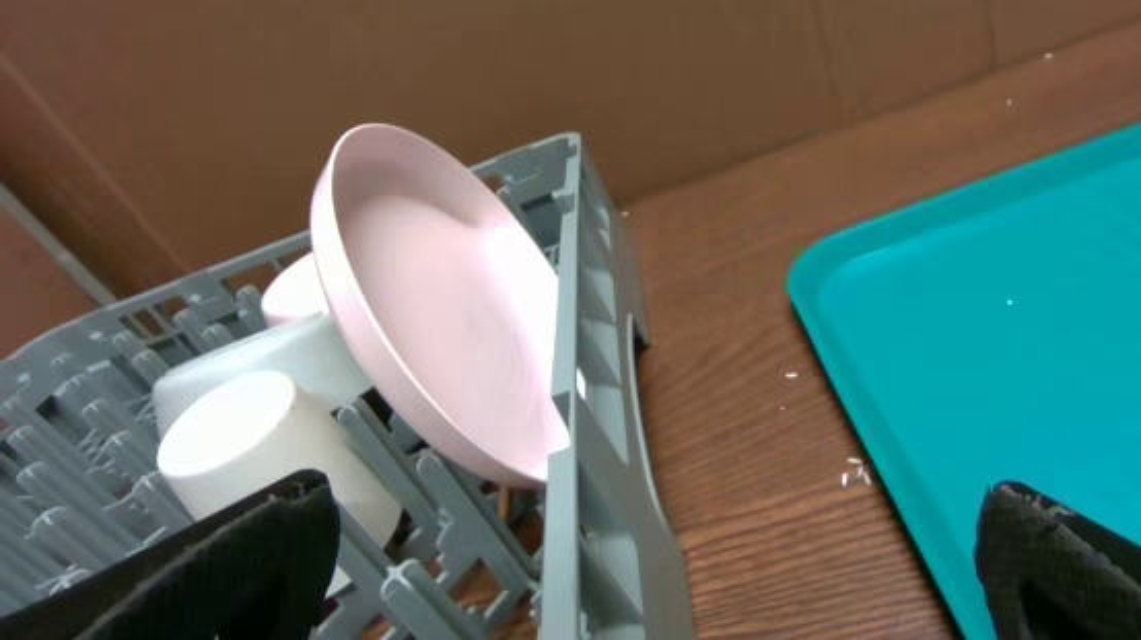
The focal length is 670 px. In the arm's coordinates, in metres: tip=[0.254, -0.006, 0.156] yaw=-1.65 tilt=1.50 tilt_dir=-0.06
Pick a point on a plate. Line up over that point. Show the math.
Plate: at (431, 320)
Where the gripper would land: below the image
Offset right in the image ≈ -0.117 m
Offset up in the image ≈ 0.168 m
Image right, in the arm's axes = (cos(yaw), sin(yaw)) = (cos(-1.65), sin(-1.65)) = (-0.079, -0.997)
Image up, in the arm's axes = (-sin(yaw), cos(yaw)) = (0.997, -0.079)
Move = offset right × image right + offset up × image up = -0.117 × (-0.079, -0.997) + 0.168 × (0.997, -0.079) = (0.177, 0.103) m
Target = tip + move = (0.254, -0.006) + (0.177, 0.103) = (0.431, 0.097) m
Distance to move = √(0.177² + 0.103²) = 0.205 m
Lined up before the move (within 0.02 m)? 0.205 ≥ 0.02, so no
